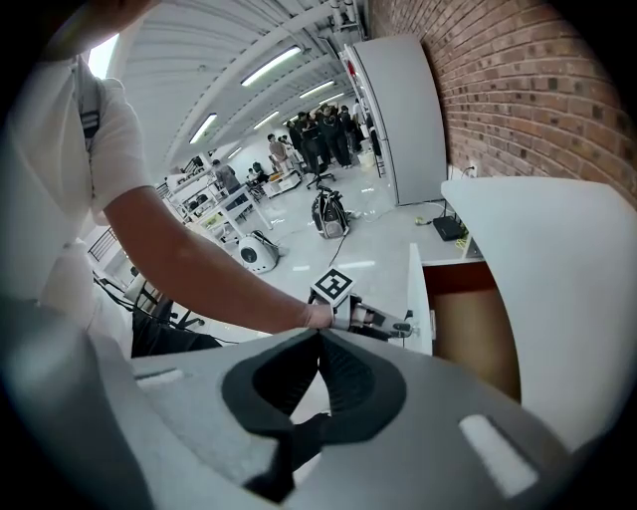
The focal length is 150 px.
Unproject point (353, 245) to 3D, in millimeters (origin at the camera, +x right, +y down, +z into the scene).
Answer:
(307, -94, 1341)

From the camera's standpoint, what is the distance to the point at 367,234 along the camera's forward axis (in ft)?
4.480

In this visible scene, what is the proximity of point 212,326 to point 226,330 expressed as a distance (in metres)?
0.286

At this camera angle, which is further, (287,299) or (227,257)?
(287,299)

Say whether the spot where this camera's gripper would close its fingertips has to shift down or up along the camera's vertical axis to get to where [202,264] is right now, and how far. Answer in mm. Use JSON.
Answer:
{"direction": "up", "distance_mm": 41}

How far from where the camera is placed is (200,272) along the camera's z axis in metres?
0.175

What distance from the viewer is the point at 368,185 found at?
2.163 m

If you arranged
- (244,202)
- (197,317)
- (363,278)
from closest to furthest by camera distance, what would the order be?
(363,278)
(197,317)
(244,202)

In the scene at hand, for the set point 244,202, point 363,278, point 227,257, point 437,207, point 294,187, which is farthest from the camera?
point 294,187

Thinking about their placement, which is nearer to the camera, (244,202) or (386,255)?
(386,255)

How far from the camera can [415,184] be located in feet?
4.077

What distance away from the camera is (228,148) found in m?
5.383

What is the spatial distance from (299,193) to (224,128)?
4.503m

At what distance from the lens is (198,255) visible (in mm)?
177

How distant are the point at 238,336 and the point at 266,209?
3.044 meters

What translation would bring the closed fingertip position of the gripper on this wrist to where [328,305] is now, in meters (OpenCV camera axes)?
(0.023, 0.034, 0.149)

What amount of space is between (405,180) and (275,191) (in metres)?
3.792

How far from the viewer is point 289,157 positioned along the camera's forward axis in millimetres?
4143

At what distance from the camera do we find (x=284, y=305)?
0.771 feet

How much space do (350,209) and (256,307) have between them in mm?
1811

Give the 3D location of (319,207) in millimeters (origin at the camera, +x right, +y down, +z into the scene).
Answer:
(0, -445, 1346)

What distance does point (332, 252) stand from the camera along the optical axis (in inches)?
54.78

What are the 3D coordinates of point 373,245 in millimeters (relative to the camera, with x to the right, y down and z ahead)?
(458, -89, 1235)

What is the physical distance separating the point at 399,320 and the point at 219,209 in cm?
220.3

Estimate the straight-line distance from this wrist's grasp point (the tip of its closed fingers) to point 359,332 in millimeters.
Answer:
185

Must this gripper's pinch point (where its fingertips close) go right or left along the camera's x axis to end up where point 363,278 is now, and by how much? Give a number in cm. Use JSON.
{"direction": "right", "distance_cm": 32.3}

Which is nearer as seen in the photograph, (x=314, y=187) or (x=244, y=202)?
(x=244, y=202)
